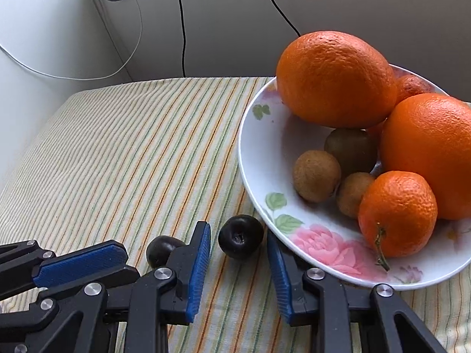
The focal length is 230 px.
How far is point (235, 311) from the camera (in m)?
0.106
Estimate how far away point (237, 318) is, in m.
0.103
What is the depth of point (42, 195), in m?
0.190
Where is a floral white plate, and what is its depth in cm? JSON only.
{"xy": [272, 137], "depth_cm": 14.2}
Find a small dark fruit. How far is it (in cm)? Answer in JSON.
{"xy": [241, 234], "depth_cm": 11.2}
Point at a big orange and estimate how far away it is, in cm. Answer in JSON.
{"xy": [333, 80], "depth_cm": 9.8}
